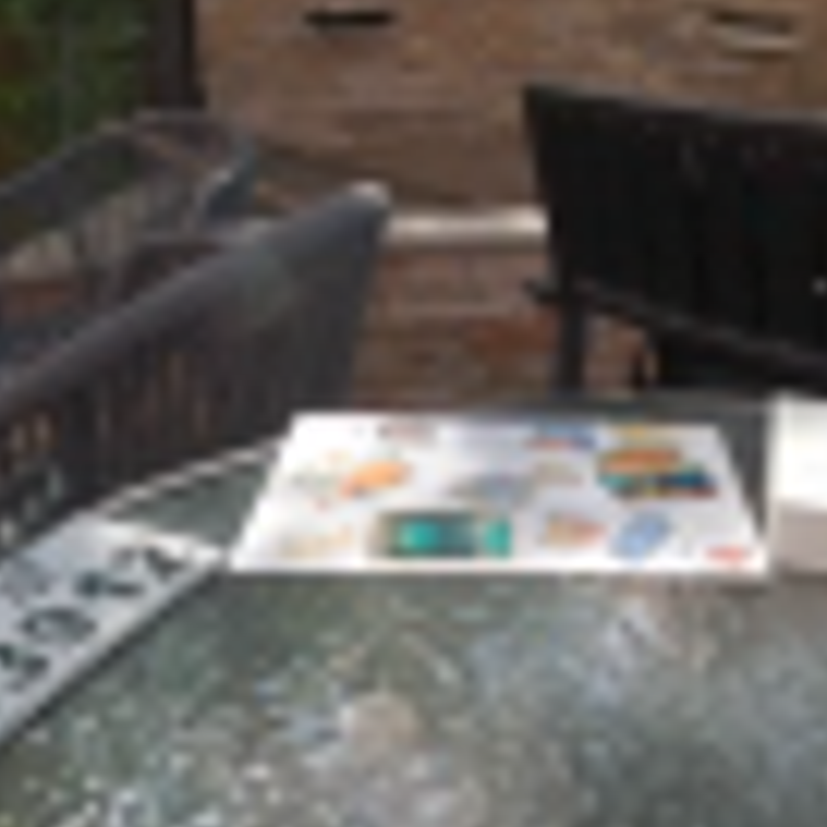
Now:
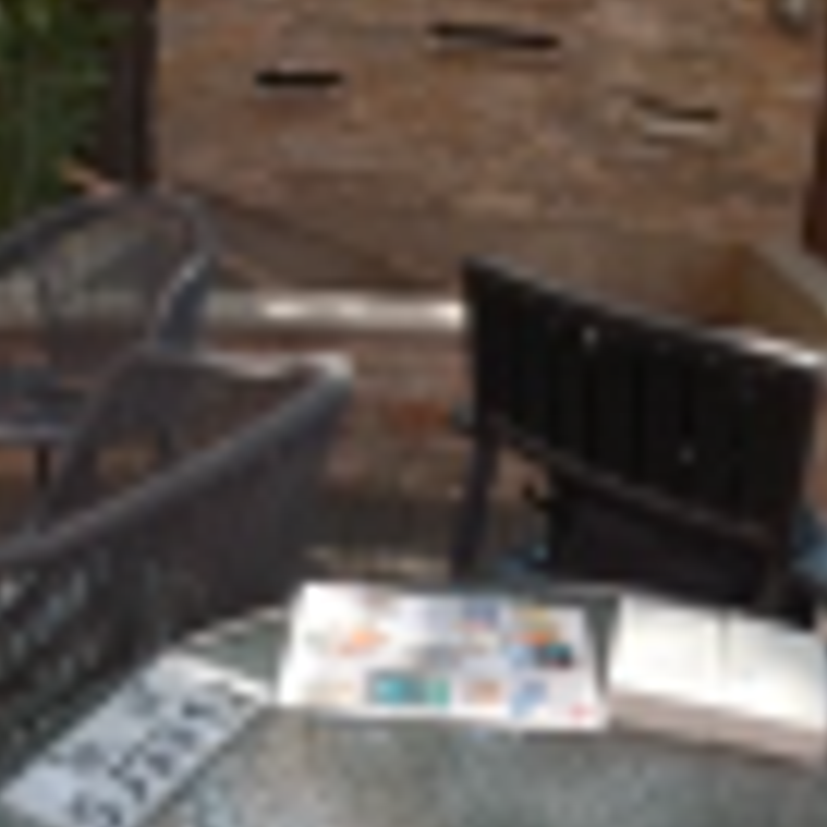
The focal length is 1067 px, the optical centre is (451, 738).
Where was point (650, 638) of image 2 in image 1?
[825, 446]
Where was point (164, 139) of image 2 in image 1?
[215, 93]
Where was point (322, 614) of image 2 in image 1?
[318, 446]
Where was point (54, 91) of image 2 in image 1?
[91, 50]
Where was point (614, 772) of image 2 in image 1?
[792, 641]
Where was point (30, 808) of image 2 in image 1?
out of view
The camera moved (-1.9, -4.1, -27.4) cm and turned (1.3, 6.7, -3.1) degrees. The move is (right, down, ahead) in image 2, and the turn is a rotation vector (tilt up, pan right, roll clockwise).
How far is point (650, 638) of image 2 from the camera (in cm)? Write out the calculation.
In image 1: (825, 446)
Lens distortion: too large to triangulate
Depth: about 72.4 cm
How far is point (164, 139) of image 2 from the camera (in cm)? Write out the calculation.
In image 1: (215, 93)
Lens distortion: too large to triangulate
Depth: about 362.3 cm
